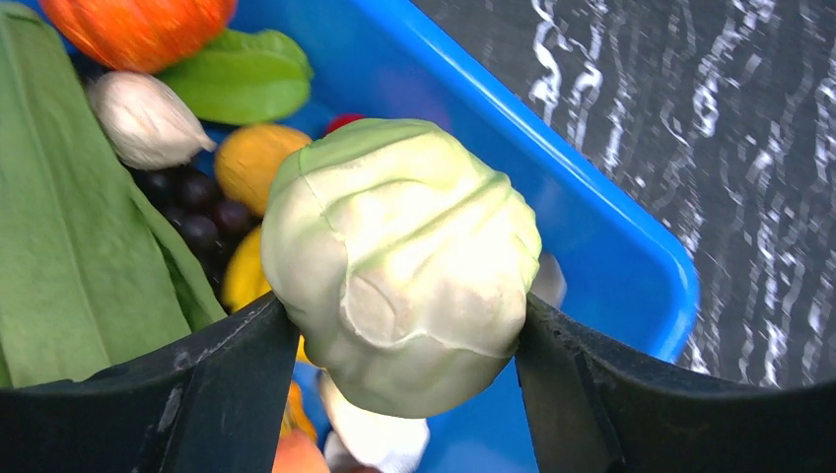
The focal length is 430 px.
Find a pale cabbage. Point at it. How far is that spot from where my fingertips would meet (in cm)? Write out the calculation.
Where the fingertips would meet: at (404, 294), depth ≈ 14.9 cm
Pale cabbage: at (399, 246), depth ≈ 10.0 cm
Ahead = object depth − fingertip depth = 10.0 − 14.9 = -4.9 cm
Right of the fingertips ≈ -0.1 cm
Down from the fingertips ≈ -1.7 cm
Total distance = √(ahead² + right² + down²) = √((-4.9)² + (-0.1)² + (-1.7)²) = 5.2 cm
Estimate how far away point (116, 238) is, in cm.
18.7
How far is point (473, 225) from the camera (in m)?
0.106
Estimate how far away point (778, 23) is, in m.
0.403
